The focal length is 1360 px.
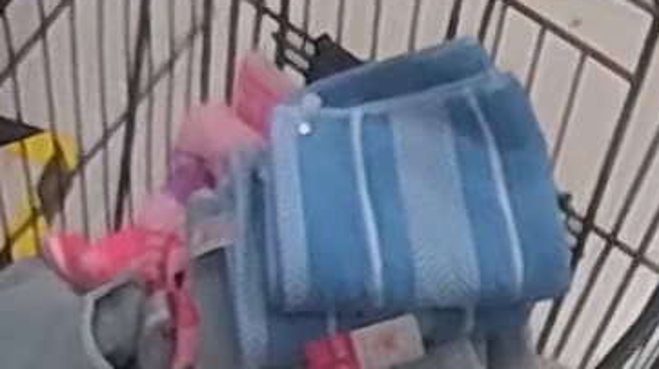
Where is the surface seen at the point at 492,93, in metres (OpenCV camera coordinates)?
(0.100, -0.056, 0.837)

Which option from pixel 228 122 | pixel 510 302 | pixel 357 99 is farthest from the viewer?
pixel 228 122

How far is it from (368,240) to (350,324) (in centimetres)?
5.4

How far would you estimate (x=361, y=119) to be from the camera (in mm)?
877

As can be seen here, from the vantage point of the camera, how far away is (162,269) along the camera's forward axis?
0.969 metres

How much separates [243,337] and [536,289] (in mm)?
182

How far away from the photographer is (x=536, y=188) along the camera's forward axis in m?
0.829

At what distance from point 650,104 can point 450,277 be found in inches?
6.65

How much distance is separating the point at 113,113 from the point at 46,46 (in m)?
0.107

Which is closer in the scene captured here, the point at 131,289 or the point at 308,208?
the point at 308,208

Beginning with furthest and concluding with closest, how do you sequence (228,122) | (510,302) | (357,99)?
(228,122) → (357,99) → (510,302)

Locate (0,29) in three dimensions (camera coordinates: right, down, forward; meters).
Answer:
(-0.205, -0.097, 0.876)

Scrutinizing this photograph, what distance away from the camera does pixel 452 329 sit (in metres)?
0.838

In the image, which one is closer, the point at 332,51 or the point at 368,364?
the point at 368,364

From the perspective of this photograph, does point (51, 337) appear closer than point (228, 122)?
Yes

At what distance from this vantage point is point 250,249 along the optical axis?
2.837 ft

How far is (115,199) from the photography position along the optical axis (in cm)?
104.9

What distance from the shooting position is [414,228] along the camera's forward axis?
84.3cm

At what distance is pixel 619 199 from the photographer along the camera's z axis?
0.883 meters

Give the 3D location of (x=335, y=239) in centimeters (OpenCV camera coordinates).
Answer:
(0.4, 3.3, 82.7)

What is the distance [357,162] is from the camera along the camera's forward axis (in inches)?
33.68

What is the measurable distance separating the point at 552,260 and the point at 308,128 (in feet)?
0.615

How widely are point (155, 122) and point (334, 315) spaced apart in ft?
0.967
